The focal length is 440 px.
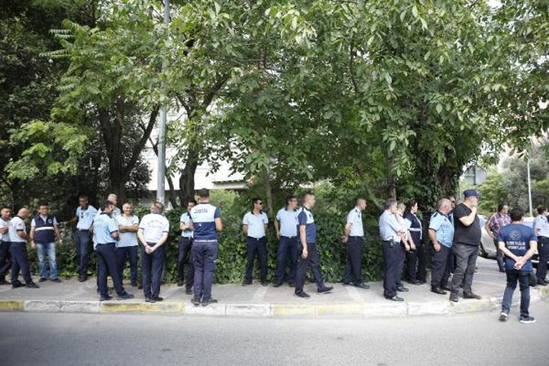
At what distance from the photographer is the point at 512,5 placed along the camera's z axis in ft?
26.9

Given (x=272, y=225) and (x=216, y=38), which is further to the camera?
(x=272, y=225)

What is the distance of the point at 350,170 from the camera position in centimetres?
1036

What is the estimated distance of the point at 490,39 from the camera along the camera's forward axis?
7.35 metres

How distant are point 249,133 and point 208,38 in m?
1.81

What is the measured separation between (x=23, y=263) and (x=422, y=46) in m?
8.84

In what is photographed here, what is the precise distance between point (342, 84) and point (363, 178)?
2557 mm

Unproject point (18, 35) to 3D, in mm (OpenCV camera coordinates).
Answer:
(-7180, -4134, 12281)

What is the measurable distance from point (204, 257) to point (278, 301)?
1507 millimetres

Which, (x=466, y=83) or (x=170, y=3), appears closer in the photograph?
(x=466, y=83)

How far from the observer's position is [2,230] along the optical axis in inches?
357

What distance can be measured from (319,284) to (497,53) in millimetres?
5186

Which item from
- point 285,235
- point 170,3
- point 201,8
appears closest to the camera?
point 201,8

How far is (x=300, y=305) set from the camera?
7324 mm

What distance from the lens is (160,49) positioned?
841 cm

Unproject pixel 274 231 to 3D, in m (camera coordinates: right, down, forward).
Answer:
(0.01, 1.09, 9.84)

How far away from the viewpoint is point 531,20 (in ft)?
24.7

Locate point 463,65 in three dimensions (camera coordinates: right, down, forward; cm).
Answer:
(369, -230, 857)

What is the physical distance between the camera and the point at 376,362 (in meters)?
4.95

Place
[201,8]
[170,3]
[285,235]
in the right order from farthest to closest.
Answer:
[170,3]
[285,235]
[201,8]

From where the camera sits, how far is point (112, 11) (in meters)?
11.5

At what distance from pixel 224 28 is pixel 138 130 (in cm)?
1035

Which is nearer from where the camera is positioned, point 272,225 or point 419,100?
point 419,100
